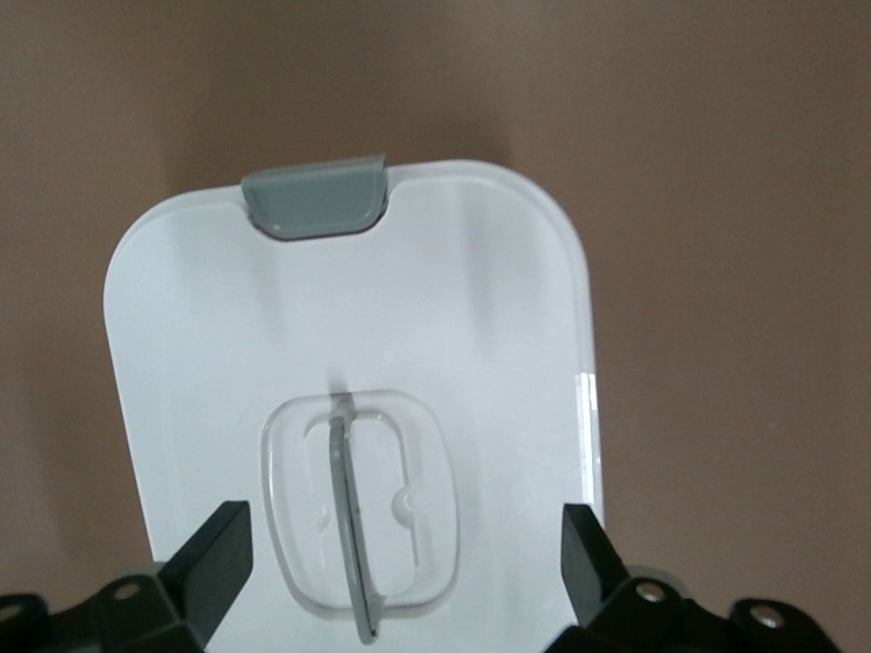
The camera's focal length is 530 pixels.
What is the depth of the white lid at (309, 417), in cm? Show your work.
True size ≈ 23.1 cm
Edges: (127, 428), (596, 400)
Size in pixels = √((596 − 127)² + (428 − 400)²) = 470 px
Depth = focal length × true size ÷ size in pixels = 530 × 23.1 ÷ 470 = 26.0 cm
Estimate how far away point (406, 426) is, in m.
0.253
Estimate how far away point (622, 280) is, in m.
0.384
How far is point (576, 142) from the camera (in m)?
0.370
